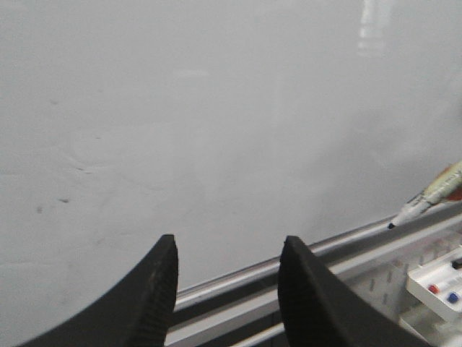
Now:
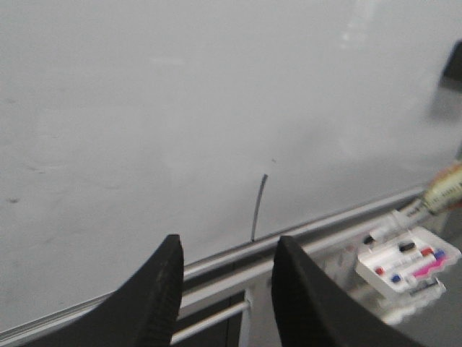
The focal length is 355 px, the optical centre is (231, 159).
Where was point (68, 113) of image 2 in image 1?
[111, 115]
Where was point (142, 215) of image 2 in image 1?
[181, 218]
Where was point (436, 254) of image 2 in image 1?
out of view
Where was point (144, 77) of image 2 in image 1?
[181, 78]
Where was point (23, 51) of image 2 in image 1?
[70, 55]
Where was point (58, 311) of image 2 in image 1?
hidden
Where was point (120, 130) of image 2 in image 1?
[159, 131]
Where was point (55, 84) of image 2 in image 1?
[99, 86]
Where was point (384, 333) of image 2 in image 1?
on the gripper
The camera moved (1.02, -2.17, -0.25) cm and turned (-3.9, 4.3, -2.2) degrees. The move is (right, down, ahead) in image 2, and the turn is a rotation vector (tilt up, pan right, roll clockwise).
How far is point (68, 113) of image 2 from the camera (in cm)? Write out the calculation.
Same point in image 1: (111, 115)
Lens distortion: small
With the camera's turn undone = (111, 115) rotated by (3.9, -4.3, 2.2) degrees = (81, 83)
Parallax in y = 83 − 113 = -30 px
Pixels from centre = 83 − 159 = -76 px
Depth = (focal length × move down − pixels from centre × move ahead) ÷ parallax = (355 × (-2.17) − (-76) × (-0.25)) ÷ (-30) = (-770.35 − 19) ÷ (-30) = -789.35 ÷ (-30) = 26.3 cm
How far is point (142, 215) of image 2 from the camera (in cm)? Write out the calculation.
Same point in image 1: (181, 218)
Lens distortion: small
With the camera's turn undone = (181, 218) rotated by (3.9, -4.3, 2.2) degrees = (152, 192)
Parallax in y = 192 − 215 = -23 px
Pixels from centre = 192 − 159 = 33 px
Depth = (focal length × move down − pixels from centre × move ahead) ÷ parallax = (355 × (-2.17) − 33 × (-0.25)) ÷ (-23) = (-770.35 − (-8.25)) ÷ (-23) = -762.1 ÷ (-23) = 33.1 cm
